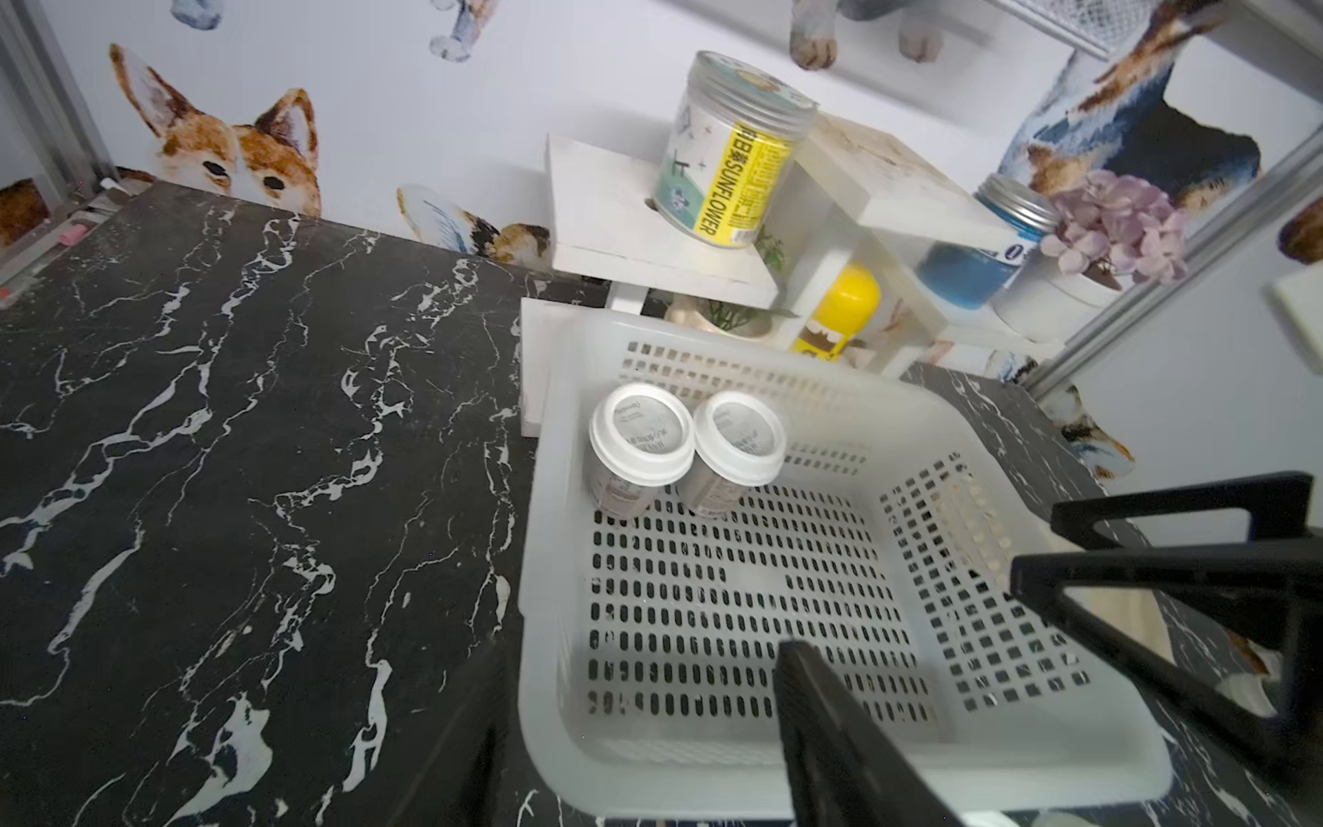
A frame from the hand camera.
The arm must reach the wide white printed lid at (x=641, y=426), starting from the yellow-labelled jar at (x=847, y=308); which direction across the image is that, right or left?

left

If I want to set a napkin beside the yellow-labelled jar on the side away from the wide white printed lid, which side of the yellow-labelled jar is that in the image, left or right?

right

